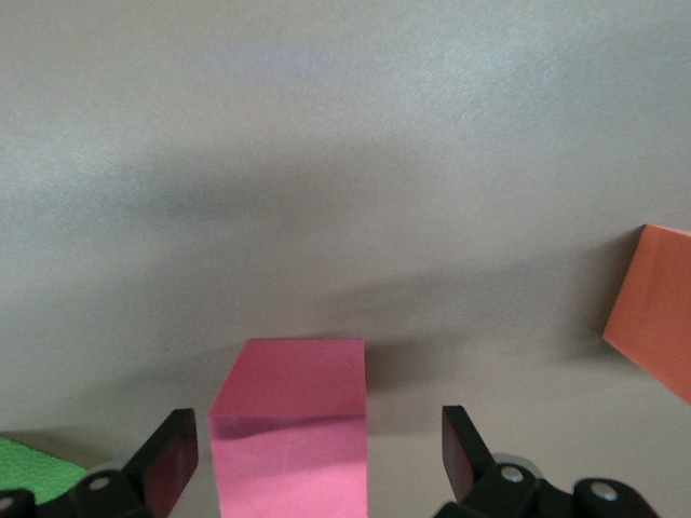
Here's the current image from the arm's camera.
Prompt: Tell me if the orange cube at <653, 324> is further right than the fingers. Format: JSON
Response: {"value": true}

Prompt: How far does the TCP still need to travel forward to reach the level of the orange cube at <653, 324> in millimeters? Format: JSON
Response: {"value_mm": 12}

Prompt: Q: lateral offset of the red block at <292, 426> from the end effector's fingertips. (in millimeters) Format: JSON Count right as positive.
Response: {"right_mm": -9}

